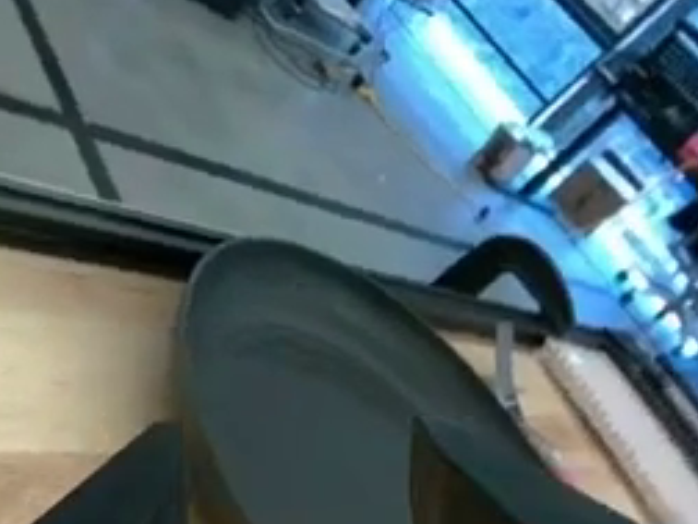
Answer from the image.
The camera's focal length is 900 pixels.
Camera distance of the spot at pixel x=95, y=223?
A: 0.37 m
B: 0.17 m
A: 0.37 m
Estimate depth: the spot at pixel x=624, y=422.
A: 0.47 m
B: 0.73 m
B: 0.73 m
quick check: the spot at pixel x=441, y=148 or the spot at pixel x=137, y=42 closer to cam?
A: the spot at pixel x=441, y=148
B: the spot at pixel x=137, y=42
B: the spot at pixel x=137, y=42
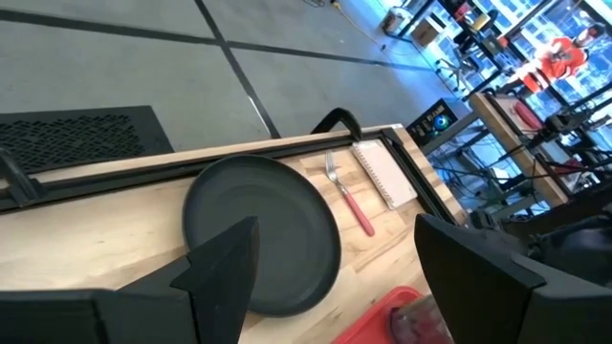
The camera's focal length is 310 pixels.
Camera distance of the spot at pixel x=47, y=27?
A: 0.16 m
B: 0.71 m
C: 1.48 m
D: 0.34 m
C: 1.48 m
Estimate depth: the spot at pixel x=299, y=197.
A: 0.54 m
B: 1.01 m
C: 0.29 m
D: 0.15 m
A: 0.54 m
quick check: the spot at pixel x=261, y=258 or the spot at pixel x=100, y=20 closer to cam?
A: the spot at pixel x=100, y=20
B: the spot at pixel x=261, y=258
B: the spot at pixel x=261, y=258
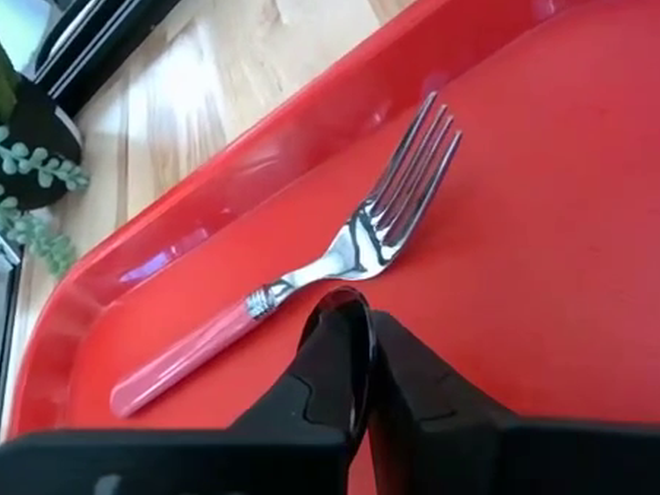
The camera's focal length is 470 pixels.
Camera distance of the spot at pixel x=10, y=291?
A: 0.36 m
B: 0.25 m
A: 0.36 m
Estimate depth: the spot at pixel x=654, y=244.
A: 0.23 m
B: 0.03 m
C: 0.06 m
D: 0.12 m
D: 0.12 m
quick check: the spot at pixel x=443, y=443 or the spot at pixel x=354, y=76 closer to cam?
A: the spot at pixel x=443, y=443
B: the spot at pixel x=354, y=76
A: the spot at pixel x=443, y=443
